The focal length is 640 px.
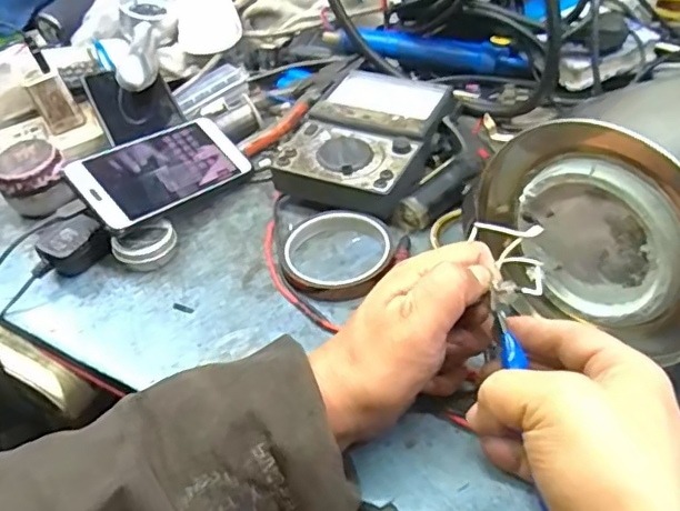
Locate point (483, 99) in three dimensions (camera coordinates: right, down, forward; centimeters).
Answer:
(14.9, -16.1, 66.1)

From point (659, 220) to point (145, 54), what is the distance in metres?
0.52

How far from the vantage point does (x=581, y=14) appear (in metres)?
0.58

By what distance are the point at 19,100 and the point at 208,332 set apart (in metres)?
0.39

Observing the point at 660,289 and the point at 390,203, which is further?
the point at 390,203

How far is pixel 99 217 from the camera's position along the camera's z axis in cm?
51.1

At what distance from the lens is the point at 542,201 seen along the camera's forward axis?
38.9cm

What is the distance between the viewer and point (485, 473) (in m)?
0.37

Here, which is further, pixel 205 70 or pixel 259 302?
pixel 205 70

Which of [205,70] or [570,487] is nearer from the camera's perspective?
[570,487]

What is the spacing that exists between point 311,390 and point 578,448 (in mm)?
135

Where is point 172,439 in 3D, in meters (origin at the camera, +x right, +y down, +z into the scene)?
(-0.087, 0.095, 0.331)

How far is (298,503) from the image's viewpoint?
335 mm

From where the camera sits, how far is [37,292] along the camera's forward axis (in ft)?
1.74

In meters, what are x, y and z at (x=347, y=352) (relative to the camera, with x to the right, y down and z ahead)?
(0.004, 0.053, 0.349)

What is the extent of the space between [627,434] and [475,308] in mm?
125

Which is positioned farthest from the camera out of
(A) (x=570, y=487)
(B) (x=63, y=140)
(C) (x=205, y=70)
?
(C) (x=205, y=70)

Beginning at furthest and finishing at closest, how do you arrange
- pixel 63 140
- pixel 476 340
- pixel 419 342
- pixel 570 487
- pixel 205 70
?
pixel 205 70 > pixel 63 140 > pixel 476 340 > pixel 419 342 > pixel 570 487

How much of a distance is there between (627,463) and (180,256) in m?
0.39

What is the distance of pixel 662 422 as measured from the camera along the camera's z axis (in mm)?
260

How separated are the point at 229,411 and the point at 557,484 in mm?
161

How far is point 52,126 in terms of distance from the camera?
63.2 cm

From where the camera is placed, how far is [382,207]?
20.89 inches
